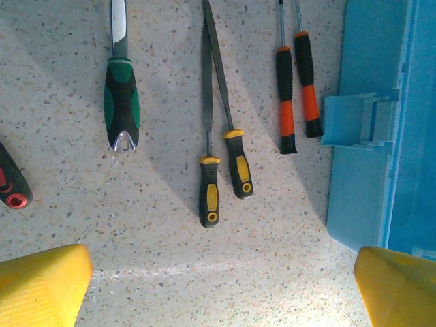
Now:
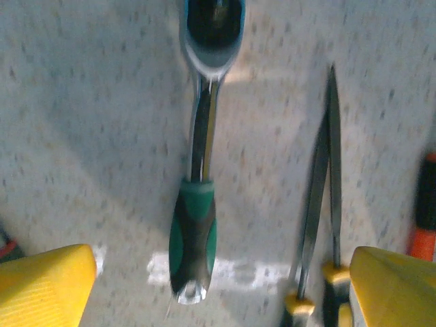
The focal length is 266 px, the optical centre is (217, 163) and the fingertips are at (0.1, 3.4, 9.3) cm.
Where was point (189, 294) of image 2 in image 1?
[122, 145]
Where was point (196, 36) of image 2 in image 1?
out of view
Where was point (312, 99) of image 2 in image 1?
[193, 8]
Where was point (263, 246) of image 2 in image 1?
[177, 118]
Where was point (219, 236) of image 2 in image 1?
[142, 109]
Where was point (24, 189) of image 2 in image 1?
out of view
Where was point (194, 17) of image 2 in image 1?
out of view
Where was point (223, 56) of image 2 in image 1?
out of view
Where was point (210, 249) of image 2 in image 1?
[134, 109]
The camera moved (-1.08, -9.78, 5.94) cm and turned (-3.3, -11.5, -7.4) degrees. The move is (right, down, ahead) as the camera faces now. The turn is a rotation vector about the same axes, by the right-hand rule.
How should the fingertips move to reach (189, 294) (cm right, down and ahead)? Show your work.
Same point in image 1: (122, 145)
Lens distortion: small
With the camera's turn undone = (122, 145) rotated by (3.3, 11.5, 7.4) degrees = (182, 122)
Parallax in y = 122 − 294 = -172 px
Pixels from centre = 122 − 163 = -41 px
Depth = (focal length × move down − pixels from centre × move ahead) / parallax = (266 × (-9.78) − (-41) × 5.94) / (-172) = (-2601.48 − (-243.54)) / (-172) = -2357.94 / (-172) = 13.7 cm
Right of the camera = (x − centre x) × depth / focal length = (189 − 217) × 13.7 / 266 = -1.4 cm
Down from the camera = (y − centre y) × depth / focal length = (294 − 163) × 13.7 / 266 = 6.7 cm
Offset = (right, down, depth) − fingertips = (-1.4, 6.7, 13.7) − (0.1, 3.4, 9.3) = (-1.5, 3.3, 4.4) cm
Between the fingers? no
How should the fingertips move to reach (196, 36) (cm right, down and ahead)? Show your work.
Same point in image 1: out of view, so can't triangulate
Estimated depth ≈ 10.6 cm
Right of the camera = (x − centre x) × depth / focal length = (196 − 217) × 10.6 / 266 = -0.8 cm
Down from the camera = (y − centre y) × depth / focal length = (36 − 163) × 10.6 / 266 = -5.1 cm
Offset = (right, down, depth) − fingertips = (-0.8, -5.1, 10.6) − (0.1, 3.4, 9.3) = (-0.9, -8.5, 1.3) cm
Between the fingers? no
